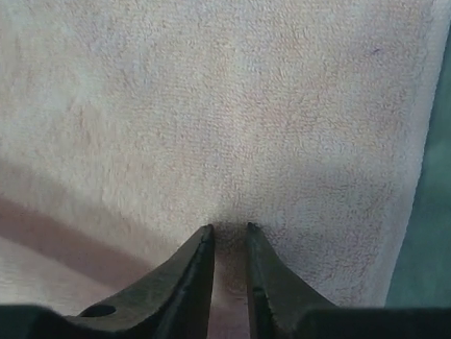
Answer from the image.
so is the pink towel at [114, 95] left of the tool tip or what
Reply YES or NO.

YES.

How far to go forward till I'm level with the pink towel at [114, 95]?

0.03 m.

